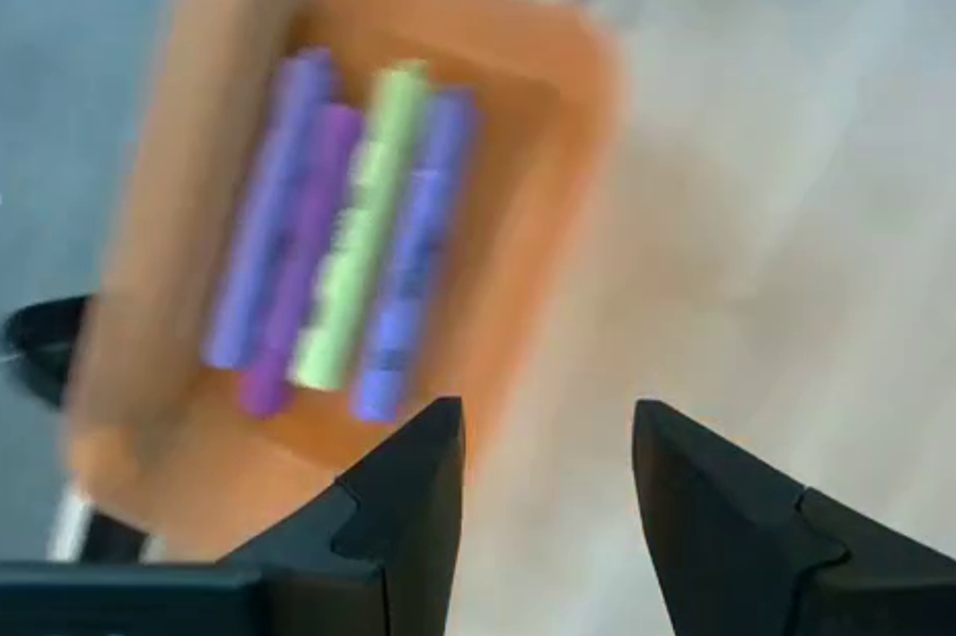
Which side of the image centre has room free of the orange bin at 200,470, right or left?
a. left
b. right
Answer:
b.
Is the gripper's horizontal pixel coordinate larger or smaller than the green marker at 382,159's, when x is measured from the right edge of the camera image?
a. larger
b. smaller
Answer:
b.
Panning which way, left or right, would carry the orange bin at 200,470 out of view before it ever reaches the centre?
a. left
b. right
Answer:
b.
